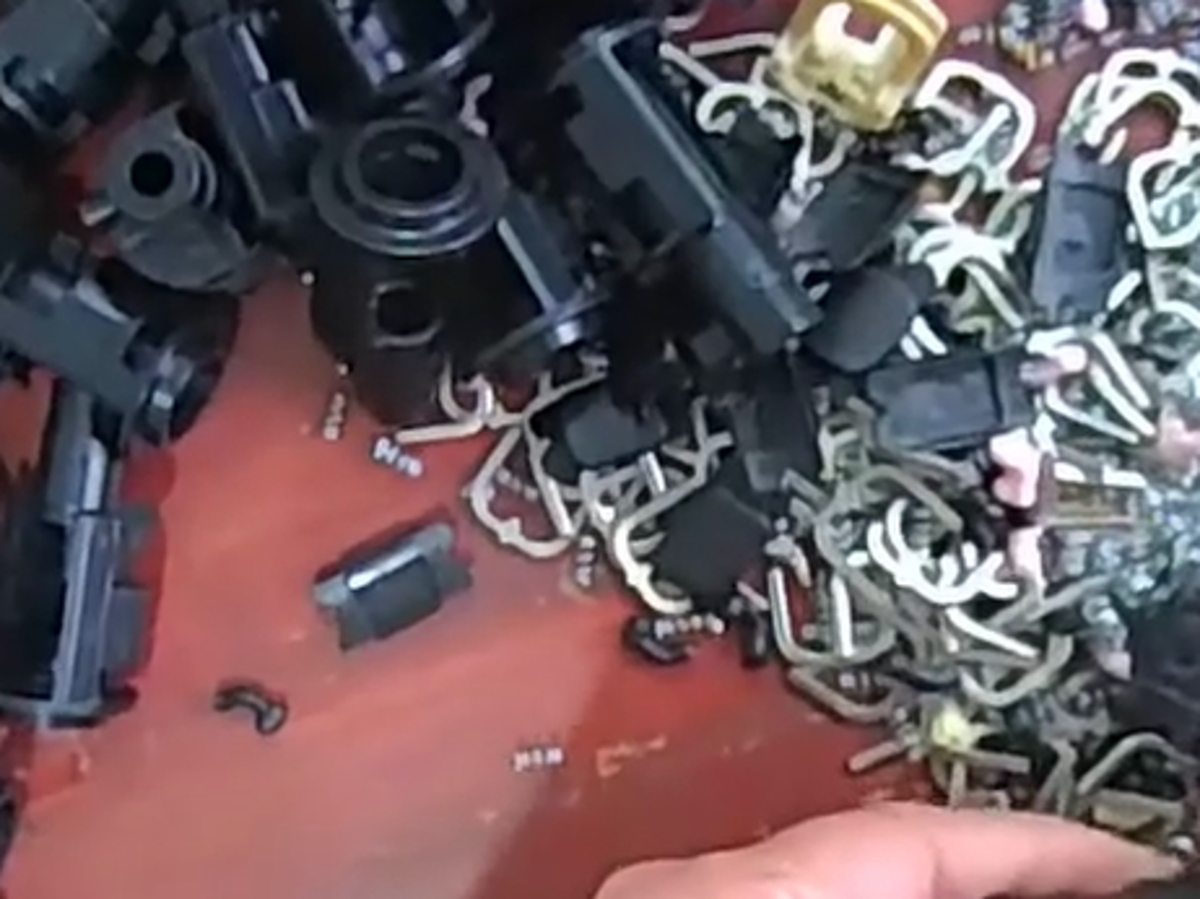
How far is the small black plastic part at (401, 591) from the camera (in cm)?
27.9
